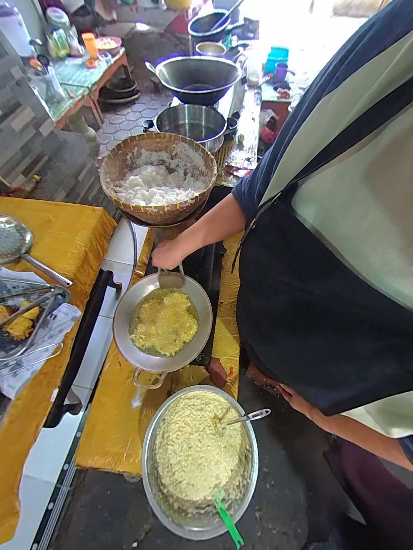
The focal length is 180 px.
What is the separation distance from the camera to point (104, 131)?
2.050 m

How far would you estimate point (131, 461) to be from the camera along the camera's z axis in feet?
2.263

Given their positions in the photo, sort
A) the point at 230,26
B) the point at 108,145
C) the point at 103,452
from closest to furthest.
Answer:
the point at 103,452
the point at 230,26
the point at 108,145

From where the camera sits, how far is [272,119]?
2.011 meters

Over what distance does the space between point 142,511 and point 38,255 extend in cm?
128.1

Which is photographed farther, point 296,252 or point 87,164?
point 87,164

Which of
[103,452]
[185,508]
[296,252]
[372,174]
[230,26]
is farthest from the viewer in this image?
[230,26]

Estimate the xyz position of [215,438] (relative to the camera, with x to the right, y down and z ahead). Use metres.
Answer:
(0.033, 0.611, 0.678)

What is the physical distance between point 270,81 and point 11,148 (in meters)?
2.093

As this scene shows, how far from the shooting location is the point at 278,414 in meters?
1.026

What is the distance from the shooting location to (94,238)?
2.377 ft

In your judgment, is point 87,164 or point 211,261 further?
point 87,164

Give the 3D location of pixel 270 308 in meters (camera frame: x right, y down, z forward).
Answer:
(0.086, 0.045, 0.244)

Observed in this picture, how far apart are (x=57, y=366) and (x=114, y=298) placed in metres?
0.636

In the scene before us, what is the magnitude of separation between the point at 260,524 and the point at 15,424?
1.164 meters

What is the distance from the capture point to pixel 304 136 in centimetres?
18.8

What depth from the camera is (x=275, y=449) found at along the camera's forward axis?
3.135ft

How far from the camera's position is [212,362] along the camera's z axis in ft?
2.720

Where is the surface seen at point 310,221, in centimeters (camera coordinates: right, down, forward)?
(11.0, -5.7, 19.2)

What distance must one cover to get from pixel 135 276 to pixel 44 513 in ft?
3.745

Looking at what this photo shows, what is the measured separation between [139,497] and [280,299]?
1.346m

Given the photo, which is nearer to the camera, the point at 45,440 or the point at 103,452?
the point at 103,452

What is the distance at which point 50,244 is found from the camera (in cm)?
66.9
